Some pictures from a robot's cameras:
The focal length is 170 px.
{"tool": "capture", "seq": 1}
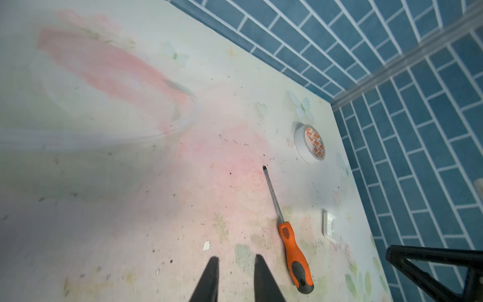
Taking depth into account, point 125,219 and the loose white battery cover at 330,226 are 40.5 cm apart.
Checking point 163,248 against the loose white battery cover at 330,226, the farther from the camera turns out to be the loose white battery cover at 330,226.
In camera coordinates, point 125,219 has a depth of 18.0 cm.
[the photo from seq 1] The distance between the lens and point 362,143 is 61.2 cm.
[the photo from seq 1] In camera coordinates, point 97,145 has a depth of 18.6 cm.
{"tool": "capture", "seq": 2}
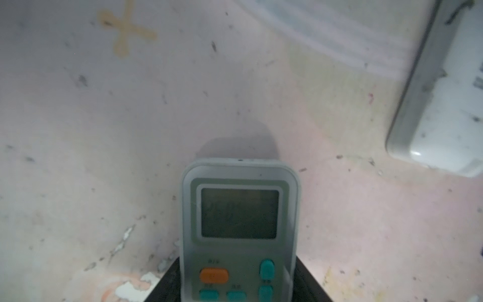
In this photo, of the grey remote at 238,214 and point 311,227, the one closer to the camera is the grey remote at 238,214.
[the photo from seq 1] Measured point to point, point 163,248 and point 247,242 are 12.0 cm apart.
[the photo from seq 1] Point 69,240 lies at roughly 15.3 cm from the camera.
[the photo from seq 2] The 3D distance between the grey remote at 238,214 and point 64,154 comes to 8.8 cm.
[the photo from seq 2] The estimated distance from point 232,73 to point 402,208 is 13.2 cm.
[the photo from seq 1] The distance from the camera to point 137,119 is 21.9 cm.
